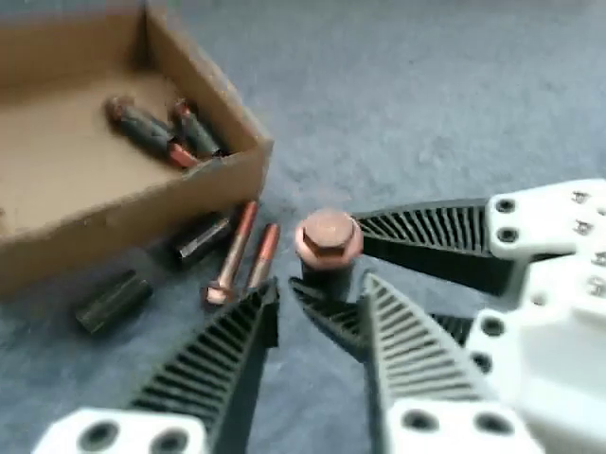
the depth at the dark held sleeve at x=327, y=276?
Answer: about 0.132 m
Distance, the spot at x=172, y=402 to the dark held sleeve at x=327, y=276?
Answer: about 0.062 m
distance from camera to the spot at x=332, y=51?
Answer: about 0.369 m
Report the depth value at the spot at x=172, y=402.
Answer: about 0.083 m
what is distance of the spot at x=107, y=147 to the camera
Answer: about 0.266 m
